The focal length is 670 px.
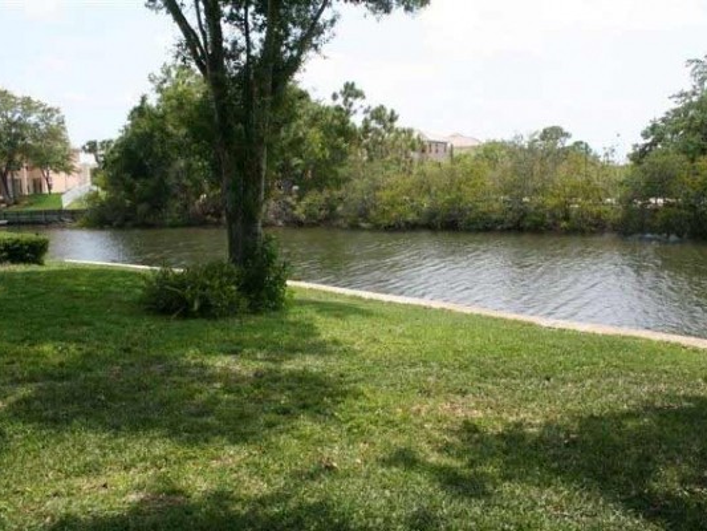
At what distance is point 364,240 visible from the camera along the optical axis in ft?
113

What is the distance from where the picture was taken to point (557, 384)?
5.88m

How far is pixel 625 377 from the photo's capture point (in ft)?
20.5

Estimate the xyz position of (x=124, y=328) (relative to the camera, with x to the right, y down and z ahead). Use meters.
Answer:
(-2.64, 0.73, 7.72)

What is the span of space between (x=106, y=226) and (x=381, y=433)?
157ft

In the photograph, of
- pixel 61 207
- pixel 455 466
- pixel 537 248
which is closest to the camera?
pixel 455 466

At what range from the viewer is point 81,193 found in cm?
6604

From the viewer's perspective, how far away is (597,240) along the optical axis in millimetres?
31951

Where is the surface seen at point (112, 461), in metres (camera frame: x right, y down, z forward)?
(-1.41, 1.14, 3.90)

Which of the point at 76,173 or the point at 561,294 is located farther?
the point at 76,173

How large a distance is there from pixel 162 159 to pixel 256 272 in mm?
39571

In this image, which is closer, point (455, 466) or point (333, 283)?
point (455, 466)

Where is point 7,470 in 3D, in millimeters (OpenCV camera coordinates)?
(-1937, 1147, 3756)

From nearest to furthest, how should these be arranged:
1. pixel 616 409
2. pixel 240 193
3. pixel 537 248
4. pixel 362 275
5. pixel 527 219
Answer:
pixel 616 409 → pixel 240 193 → pixel 362 275 → pixel 537 248 → pixel 527 219

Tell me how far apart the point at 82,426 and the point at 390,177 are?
40138 mm

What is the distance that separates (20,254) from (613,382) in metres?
12.7

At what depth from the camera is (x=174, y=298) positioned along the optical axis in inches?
351

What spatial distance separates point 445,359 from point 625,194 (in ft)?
101

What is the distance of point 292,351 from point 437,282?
44.7ft

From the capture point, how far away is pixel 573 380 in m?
6.06

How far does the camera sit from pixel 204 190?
4644 cm

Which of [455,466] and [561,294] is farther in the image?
[561,294]

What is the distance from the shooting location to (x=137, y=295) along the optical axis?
10.1 meters
